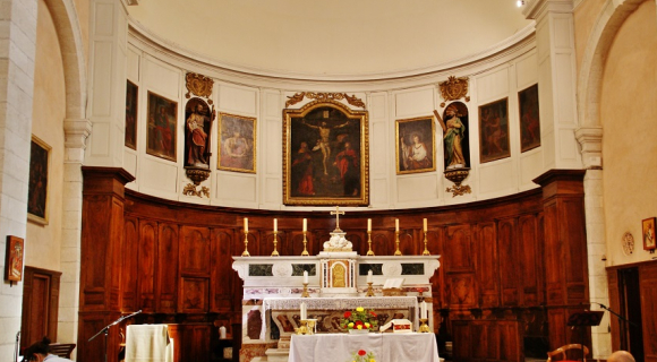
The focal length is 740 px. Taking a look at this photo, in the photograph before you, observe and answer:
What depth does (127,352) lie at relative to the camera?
31.6 feet

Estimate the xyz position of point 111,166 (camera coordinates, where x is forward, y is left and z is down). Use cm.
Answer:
(1319, 382, -25)

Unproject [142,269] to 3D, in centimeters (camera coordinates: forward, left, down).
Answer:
(1547, 387, 185)

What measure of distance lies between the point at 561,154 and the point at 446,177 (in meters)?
4.07

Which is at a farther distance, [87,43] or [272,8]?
[272,8]

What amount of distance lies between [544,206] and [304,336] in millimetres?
6601

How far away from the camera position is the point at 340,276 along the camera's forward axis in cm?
1532

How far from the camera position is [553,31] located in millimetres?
14543

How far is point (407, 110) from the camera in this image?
18731mm

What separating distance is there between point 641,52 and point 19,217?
9889 millimetres

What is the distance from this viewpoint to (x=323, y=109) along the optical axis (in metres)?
19.0

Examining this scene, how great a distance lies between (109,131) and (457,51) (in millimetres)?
9060

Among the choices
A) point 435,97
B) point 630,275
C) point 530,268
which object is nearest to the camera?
point 630,275

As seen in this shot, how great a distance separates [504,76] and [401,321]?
25.4ft

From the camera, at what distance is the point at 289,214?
18338 millimetres

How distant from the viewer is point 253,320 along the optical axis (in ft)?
48.2

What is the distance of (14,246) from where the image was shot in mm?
8388

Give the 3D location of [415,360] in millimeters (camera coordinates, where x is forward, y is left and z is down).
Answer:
(10260, -1217, 2523)

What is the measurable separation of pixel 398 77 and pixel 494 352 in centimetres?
738

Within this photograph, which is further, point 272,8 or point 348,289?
point 272,8

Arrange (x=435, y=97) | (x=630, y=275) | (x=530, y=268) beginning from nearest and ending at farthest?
(x=630, y=275) < (x=530, y=268) < (x=435, y=97)

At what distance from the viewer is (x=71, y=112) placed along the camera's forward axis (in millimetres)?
13057
